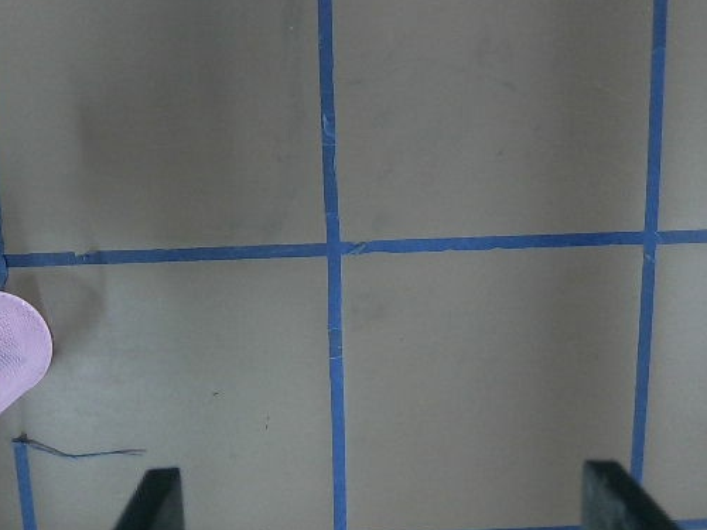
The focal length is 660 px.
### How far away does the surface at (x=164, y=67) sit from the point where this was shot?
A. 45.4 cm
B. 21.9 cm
A

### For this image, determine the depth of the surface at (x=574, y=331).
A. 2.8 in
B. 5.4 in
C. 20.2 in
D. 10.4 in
C

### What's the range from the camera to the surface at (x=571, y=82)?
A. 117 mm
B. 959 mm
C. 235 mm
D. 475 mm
D

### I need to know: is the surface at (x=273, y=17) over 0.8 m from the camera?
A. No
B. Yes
A

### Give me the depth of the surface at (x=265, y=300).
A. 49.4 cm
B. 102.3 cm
A

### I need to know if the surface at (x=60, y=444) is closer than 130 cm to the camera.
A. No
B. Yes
B

